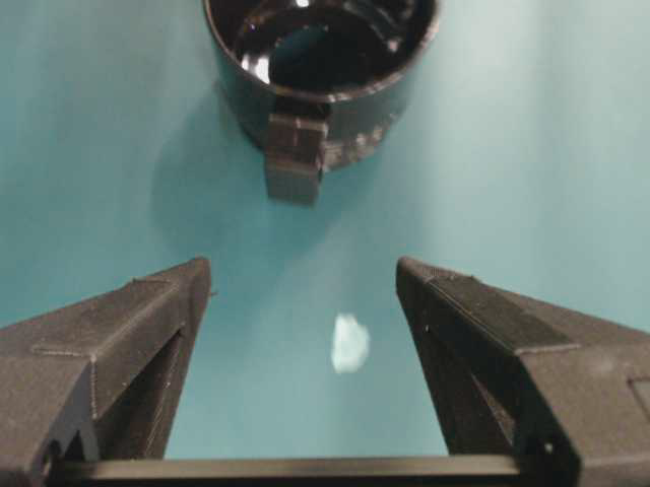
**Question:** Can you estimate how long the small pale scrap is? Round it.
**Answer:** The longest side of the small pale scrap is approximately 0.02 meters.

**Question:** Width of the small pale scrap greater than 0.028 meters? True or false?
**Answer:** false

